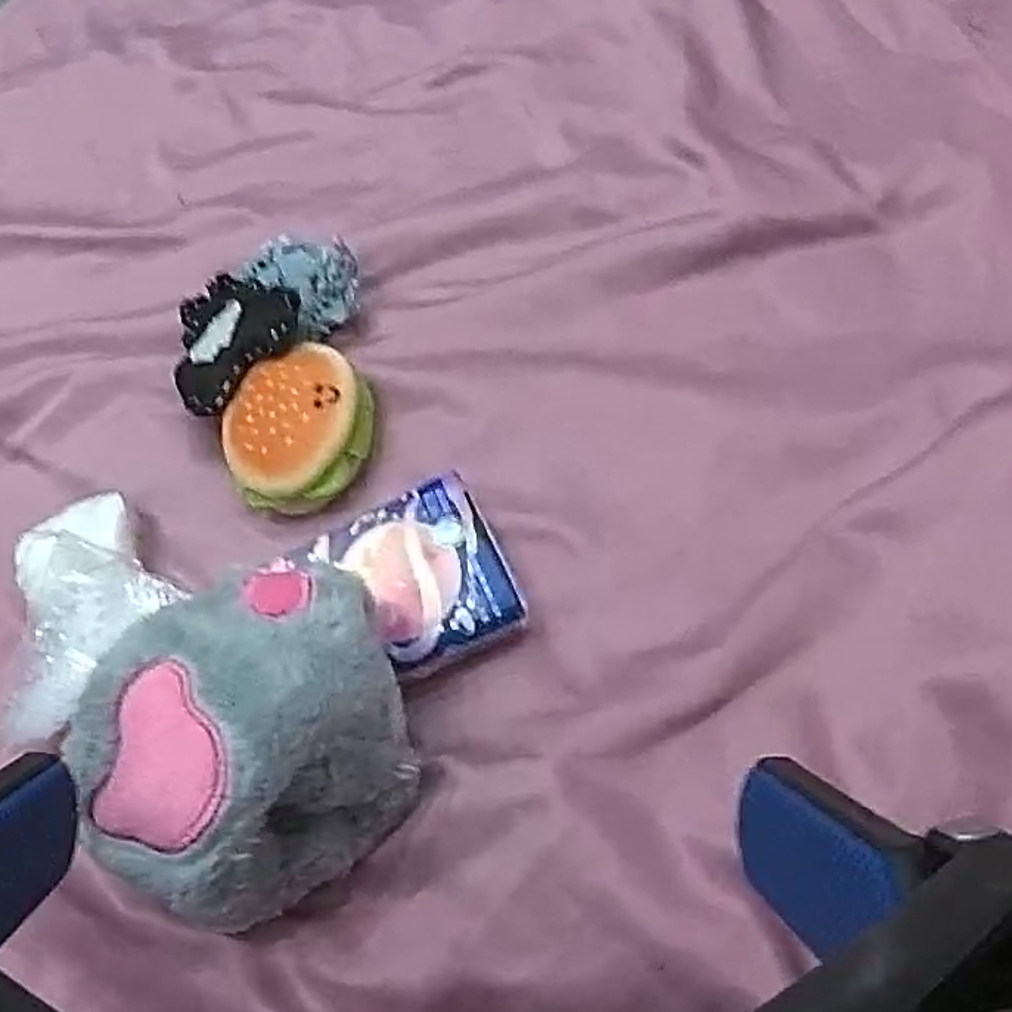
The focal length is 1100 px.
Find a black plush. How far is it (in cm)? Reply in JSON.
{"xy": [266, 309], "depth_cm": 38.3}
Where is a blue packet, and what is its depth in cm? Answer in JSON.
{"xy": [430, 561], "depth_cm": 32.0}
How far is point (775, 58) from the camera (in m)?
0.407
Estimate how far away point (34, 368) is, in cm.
47.5
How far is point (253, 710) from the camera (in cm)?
25.1
